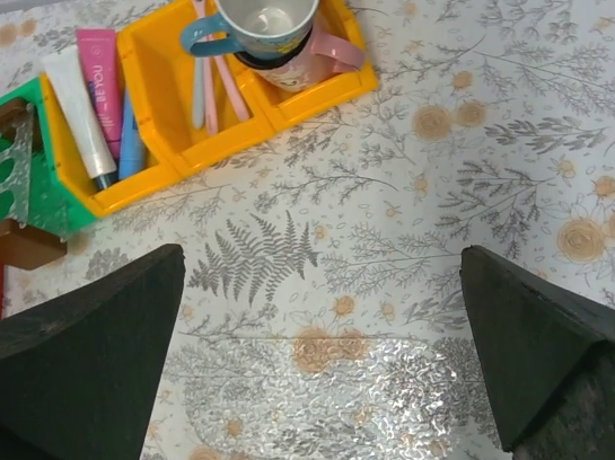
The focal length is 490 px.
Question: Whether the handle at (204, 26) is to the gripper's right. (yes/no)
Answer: No

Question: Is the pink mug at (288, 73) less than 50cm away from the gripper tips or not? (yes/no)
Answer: Yes

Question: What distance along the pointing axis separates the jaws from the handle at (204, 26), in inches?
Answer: Approximately 10.7in

